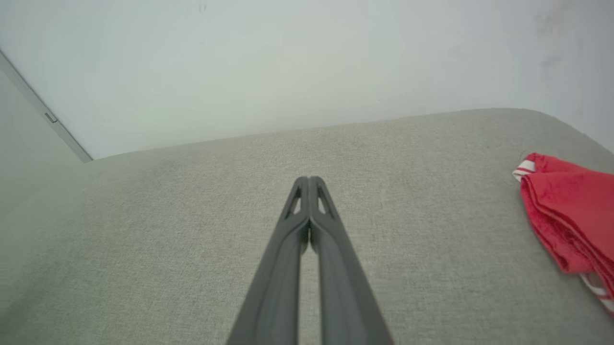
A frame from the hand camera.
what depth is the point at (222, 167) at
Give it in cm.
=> Around 40.5 centimeters
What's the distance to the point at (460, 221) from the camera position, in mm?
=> Around 236 millimeters
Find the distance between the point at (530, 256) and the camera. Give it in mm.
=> Around 198 millimeters
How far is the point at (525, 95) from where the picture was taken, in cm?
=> Around 54.2 centimeters
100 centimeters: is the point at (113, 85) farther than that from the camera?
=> No
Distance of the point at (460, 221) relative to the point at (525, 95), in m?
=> Around 0.529 meters
